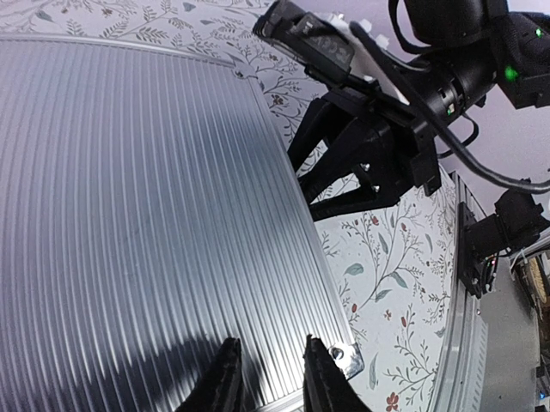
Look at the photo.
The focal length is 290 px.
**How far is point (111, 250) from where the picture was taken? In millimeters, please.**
Approximately 90 millimeters.

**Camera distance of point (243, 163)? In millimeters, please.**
Approximately 146 millimeters.

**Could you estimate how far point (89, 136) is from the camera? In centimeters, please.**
Approximately 10.4 centimeters.

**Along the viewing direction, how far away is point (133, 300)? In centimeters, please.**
Approximately 8.6 centimeters.

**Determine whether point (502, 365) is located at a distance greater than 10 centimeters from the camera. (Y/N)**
Y.

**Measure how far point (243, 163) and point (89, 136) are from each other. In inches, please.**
Approximately 2.9 inches.

